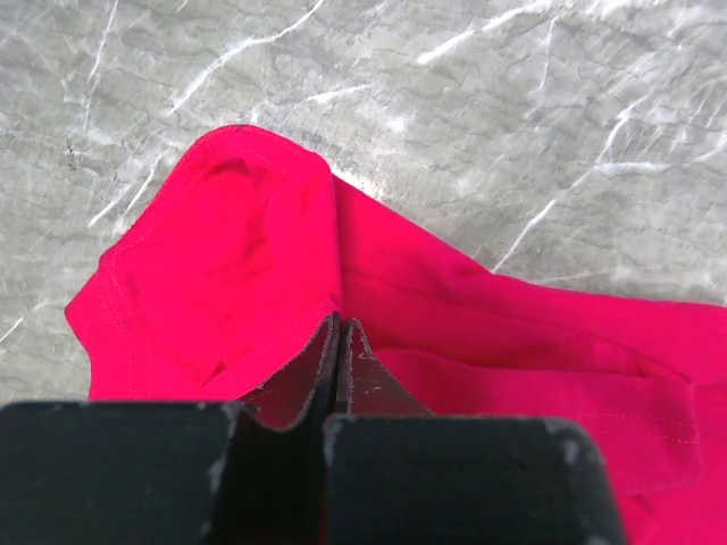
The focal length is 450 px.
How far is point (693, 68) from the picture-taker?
177mm

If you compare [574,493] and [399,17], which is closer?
[574,493]

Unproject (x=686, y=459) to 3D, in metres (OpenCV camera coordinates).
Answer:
(0.120, 0.068, 0.162)

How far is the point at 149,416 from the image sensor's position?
0.110 feet

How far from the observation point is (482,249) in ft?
0.597

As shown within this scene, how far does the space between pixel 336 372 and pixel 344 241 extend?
8.2 cm

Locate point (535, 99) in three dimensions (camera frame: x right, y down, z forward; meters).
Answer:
(0.070, -0.071, 0.178)

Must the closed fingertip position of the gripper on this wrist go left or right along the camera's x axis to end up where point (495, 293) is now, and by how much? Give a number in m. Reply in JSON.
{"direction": "right", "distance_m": 0.059}

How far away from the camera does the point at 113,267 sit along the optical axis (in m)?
0.170

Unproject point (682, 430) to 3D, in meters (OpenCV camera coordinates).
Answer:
(0.120, 0.058, 0.164)

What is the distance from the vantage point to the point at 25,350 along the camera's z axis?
0.185 meters

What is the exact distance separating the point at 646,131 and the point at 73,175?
234 mm

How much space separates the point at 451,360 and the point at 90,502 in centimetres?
15.8

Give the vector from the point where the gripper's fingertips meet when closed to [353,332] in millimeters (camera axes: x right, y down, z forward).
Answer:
(4, -1, -20)

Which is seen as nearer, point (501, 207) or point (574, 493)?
point (574, 493)

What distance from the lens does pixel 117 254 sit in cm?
17.1

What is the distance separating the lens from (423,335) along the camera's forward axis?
0.583ft

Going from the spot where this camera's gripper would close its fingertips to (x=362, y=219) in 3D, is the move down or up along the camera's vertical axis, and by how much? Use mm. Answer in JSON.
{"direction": "up", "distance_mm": 39}

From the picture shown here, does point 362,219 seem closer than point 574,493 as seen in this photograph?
No

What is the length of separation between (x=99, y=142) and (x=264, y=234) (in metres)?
0.077

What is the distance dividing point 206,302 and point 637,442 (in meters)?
0.173

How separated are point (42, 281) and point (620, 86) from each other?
25.0 cm

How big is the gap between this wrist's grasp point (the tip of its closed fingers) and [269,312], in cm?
4.1

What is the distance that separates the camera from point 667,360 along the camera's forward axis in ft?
0.565

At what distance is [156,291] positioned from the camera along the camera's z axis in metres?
0.176
